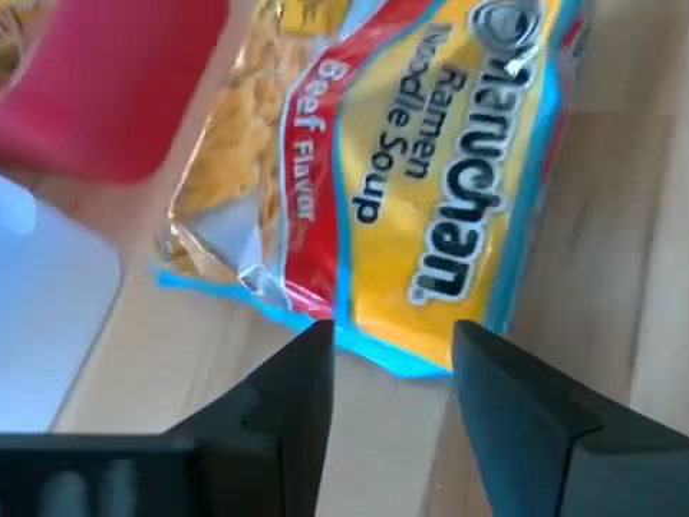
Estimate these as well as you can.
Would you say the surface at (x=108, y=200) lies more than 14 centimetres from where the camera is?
Yes.
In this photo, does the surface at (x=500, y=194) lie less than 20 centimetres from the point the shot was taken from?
Yes.
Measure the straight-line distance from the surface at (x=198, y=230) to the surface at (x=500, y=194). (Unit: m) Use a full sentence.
The surface at (x=500, y=194) lies at a distance from the surface at (x=198, y=230) of about 0.085 metres.
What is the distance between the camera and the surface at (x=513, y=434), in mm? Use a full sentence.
The estimated depth of the surface at (x=513, y=434) from the camera is 74 millimetres.
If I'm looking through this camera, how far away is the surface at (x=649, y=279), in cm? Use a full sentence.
Measured from the camera, the surface at (x=649, y=279) is 12.1 centimetres away.
